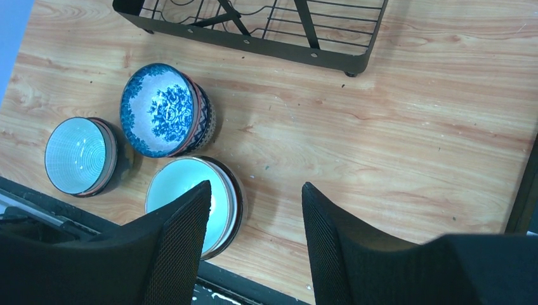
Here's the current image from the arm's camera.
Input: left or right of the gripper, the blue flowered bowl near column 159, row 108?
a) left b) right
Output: a)
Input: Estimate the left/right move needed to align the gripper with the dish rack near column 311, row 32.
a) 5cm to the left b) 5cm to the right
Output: b)
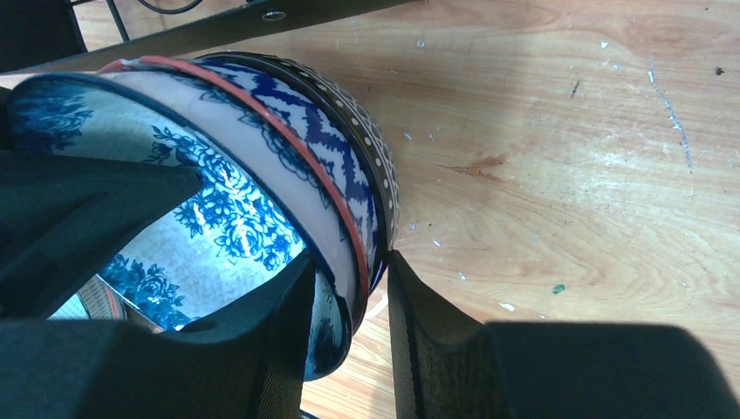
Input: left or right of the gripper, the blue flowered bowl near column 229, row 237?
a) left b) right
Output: a)
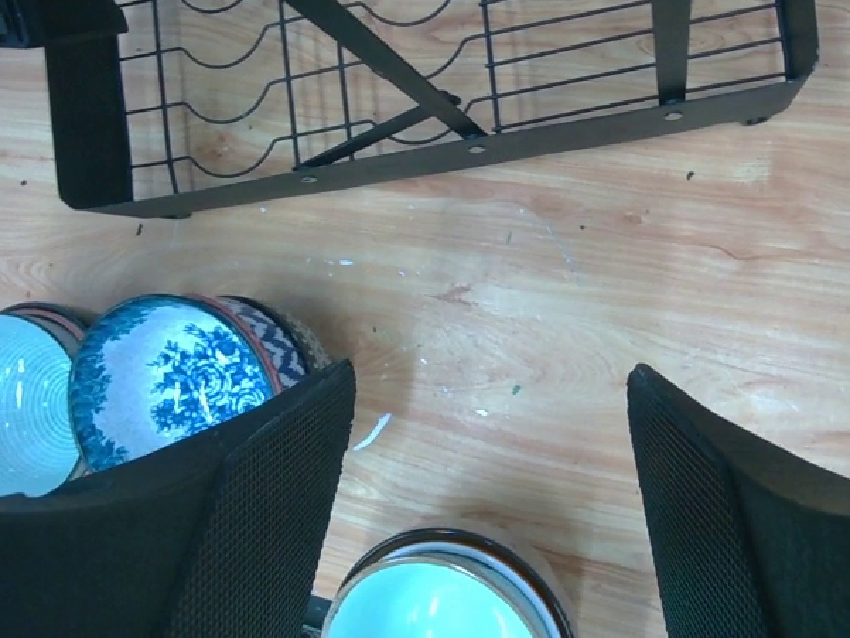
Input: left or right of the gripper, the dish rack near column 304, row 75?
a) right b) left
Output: b)
